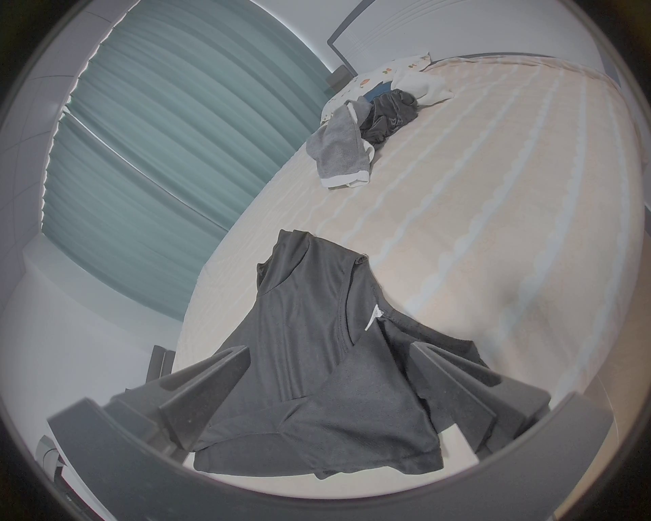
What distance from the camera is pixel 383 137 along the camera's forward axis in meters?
0.358

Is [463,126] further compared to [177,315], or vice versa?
[177,315]

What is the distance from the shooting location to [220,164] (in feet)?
4.014

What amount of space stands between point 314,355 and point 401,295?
5.08 inches

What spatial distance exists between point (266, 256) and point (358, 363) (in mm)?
385

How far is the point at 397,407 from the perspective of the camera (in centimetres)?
11.3

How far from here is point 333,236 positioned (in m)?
0.307

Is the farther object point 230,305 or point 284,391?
point 230,305

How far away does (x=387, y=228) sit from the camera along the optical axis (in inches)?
9.22

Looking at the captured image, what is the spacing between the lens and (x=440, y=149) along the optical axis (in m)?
0.232

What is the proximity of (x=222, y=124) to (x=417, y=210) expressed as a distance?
1619 mm

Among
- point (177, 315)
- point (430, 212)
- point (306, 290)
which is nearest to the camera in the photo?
point (430, 212)

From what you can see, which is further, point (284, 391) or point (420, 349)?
point (284, 391)

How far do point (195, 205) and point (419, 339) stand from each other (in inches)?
71.75

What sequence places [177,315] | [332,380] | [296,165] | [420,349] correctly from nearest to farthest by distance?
[420,349] → [332,380] → [296,165] → [177,315]

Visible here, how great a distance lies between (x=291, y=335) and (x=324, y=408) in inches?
4.66

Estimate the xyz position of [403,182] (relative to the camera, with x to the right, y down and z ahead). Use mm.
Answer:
(126, -126, 255)

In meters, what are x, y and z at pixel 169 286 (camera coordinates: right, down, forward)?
(-1.859, 0.305, 1.650)

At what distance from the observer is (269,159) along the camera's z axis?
133.5 cm

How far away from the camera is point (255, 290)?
41.3 cm

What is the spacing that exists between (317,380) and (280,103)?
1.735m

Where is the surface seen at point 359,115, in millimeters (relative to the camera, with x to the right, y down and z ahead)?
(80, -337, 332)

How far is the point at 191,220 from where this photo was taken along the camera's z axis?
54.40 inches
